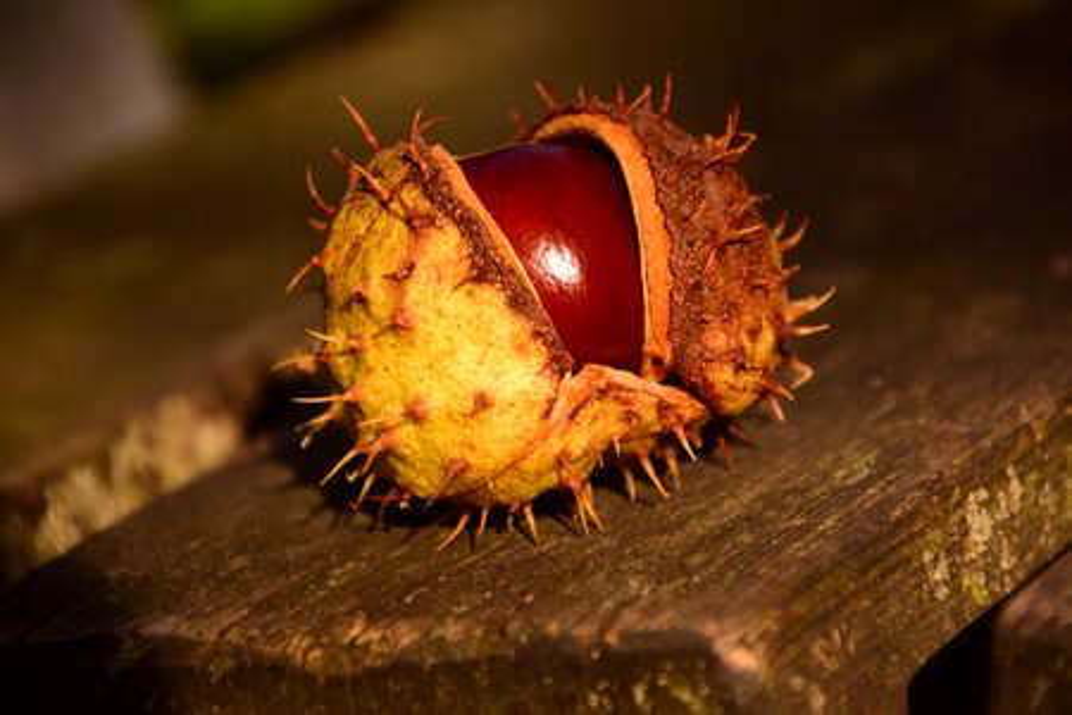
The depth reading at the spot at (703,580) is 23.7 centimeters.
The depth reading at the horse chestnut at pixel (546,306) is 25.4 centimeters.
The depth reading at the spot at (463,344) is 24.8 centimeters.
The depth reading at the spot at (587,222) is 25.7 centimeters.
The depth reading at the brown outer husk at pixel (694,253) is 25.5 centimeters.
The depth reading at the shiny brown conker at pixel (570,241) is 25.5 centimeters.
